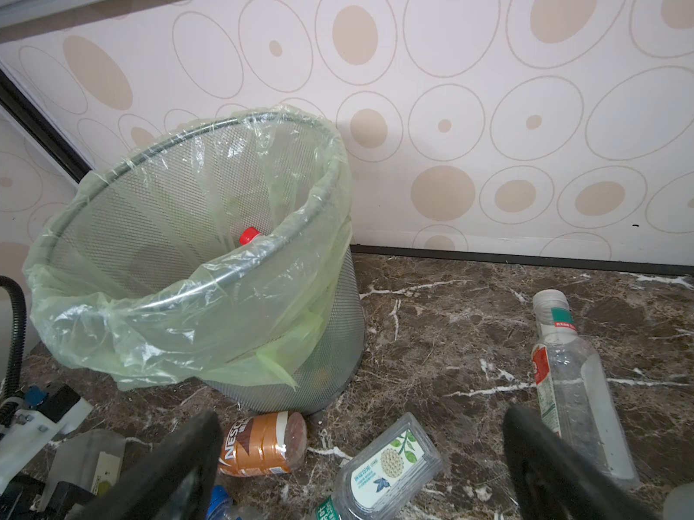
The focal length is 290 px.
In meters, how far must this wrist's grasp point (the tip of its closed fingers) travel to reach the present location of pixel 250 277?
0.119

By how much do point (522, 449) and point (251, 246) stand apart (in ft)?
0.537

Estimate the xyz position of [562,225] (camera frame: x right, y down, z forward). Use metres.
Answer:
(0.350, -0.052, 0.453)

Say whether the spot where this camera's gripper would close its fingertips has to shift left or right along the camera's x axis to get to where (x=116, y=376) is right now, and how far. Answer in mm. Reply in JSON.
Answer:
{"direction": "left", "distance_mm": 131}

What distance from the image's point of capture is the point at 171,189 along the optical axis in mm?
360

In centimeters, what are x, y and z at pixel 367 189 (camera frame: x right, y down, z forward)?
(3.8, -11.8, 51.7)

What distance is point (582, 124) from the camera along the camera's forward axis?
13.68 inches

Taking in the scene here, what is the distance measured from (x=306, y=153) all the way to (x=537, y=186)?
13.51 inches

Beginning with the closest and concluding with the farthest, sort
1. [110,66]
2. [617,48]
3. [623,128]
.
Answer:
[617,48] → [623,128] → [110,66]

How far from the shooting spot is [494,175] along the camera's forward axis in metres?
0.429

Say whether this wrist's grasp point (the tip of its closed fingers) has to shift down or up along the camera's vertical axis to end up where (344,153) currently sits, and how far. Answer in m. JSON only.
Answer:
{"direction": "up", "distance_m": 0.136}

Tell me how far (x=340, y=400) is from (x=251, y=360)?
19.5 cm

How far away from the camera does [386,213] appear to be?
0.542 m

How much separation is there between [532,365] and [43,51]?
0.875m

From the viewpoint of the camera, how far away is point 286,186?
38.0 centimetres

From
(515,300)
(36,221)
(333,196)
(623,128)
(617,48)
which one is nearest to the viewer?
(333,196)

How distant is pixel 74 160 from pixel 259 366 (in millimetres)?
711

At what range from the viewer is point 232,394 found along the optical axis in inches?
13.16

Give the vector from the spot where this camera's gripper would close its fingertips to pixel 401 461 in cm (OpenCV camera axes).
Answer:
(5.1, 13.9, 19.6)

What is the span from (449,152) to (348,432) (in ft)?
1.280

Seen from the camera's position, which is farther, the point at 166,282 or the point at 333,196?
the point at 166,282

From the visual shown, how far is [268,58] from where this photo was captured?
407 mm

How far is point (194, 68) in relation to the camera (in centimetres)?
44.8

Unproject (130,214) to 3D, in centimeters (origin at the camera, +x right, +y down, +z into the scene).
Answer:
(-23.6, -4.7, 33.1)

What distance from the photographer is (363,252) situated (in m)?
0.569

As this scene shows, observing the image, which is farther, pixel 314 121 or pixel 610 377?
pixel 610 377

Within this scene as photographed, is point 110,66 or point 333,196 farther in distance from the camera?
point 110,66
